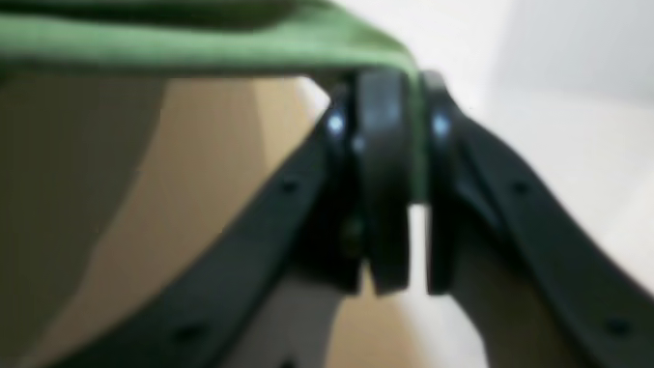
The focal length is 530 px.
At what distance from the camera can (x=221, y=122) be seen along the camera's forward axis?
24.9 centimetres

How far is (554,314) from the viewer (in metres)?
0.059

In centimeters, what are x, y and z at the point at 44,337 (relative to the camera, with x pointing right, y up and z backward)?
(-10.2, -5.6, -21.8)

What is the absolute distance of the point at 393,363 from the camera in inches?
10.51

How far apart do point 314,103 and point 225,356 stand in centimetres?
21.2

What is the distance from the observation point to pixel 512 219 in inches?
2.92

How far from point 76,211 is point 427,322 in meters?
0.168

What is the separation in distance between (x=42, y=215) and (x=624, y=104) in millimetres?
352

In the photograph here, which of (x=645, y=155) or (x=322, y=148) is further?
(x=645, y=155)

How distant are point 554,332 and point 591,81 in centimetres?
33.3

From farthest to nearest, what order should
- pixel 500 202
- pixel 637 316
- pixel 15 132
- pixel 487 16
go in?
pixel 487 16 > pixel 15 132 > pixel 500 202 > pixel 637 316

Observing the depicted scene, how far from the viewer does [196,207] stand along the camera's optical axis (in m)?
0.241

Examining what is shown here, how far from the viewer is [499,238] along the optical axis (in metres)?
0.075

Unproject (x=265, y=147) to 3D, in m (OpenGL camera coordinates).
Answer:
(-0.028, 0.018, -0.255)

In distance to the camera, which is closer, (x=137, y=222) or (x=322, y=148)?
(x=322, y=148)

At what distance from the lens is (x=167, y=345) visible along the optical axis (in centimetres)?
5.9

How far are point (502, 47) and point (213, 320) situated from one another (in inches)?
11.69

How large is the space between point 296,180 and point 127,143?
0.163 meters

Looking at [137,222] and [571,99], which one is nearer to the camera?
[137,222]

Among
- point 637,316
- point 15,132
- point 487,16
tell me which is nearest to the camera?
point 637,316

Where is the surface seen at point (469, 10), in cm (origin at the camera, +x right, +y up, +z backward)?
(8.7, 10.6, -30.8)

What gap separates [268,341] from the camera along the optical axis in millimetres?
69

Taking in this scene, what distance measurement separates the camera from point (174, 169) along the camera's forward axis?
240 millimetres
